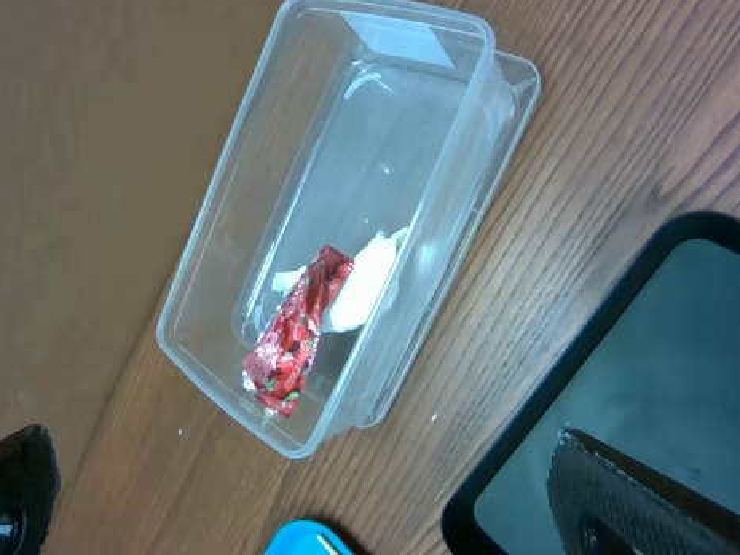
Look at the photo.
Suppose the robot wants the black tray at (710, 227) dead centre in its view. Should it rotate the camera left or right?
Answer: Right
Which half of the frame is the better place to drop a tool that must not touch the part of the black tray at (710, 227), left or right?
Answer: Left
